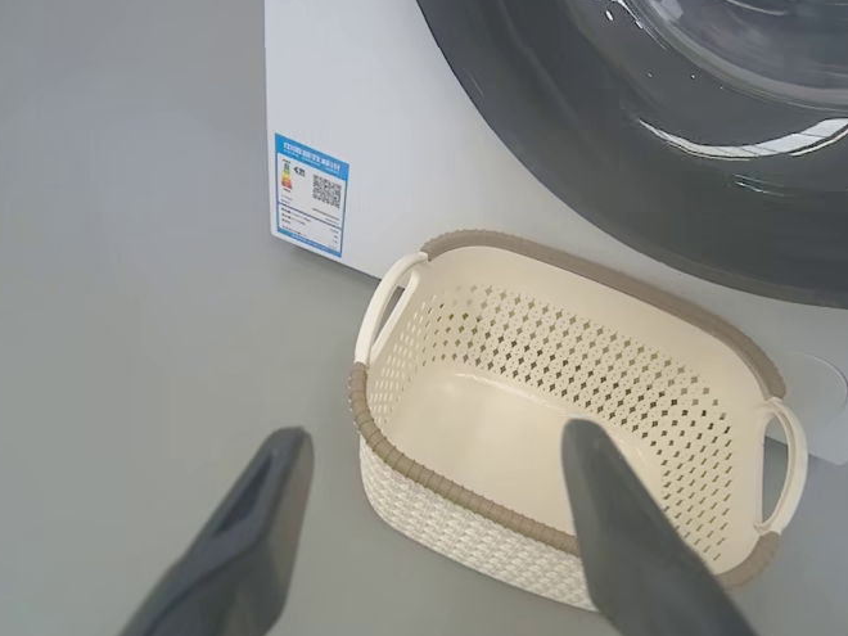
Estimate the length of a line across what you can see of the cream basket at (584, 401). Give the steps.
True span ≈ 23.5 cm
Endpoints: (511, 584), (633, 280)
Span in pixels = √((633 - 511)² + (584 - 280)²) = 328 px
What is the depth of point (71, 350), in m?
0.484
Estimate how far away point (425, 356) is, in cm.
52.7
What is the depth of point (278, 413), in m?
0.490
